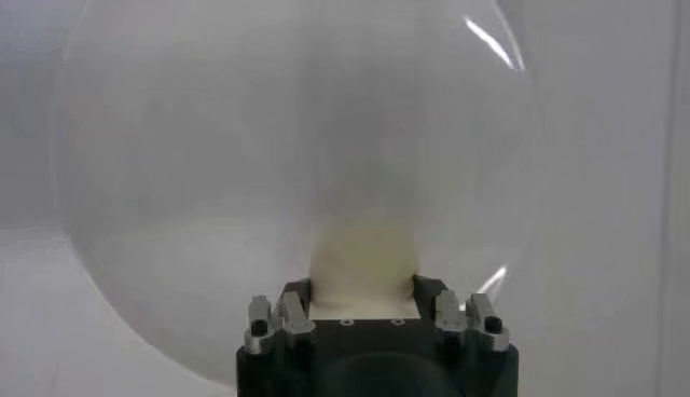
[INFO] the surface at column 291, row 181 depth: 24.0 centimeters
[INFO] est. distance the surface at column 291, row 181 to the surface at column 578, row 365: 31.3 centimeters
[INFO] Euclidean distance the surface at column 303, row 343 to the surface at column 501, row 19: 24.3 centimeters
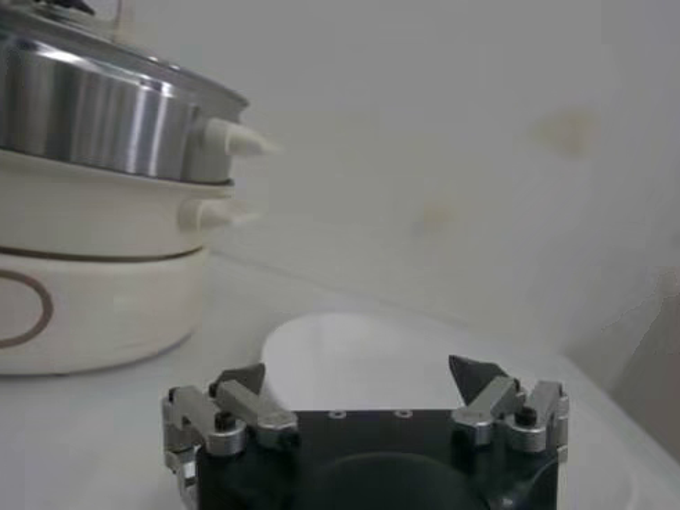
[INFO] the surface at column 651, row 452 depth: 44.9 centimeters
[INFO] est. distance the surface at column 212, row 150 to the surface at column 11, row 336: 18.0 centimeters
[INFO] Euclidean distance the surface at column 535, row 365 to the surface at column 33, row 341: 57.9 centimeters
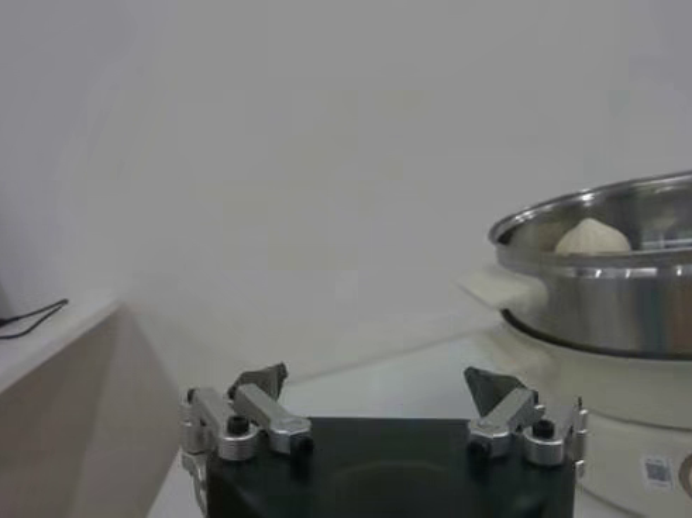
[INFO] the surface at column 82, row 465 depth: 76.0 centimeters
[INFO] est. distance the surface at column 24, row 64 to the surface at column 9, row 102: 5.7 centimeters
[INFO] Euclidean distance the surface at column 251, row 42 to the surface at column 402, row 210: 31.7 centimeters
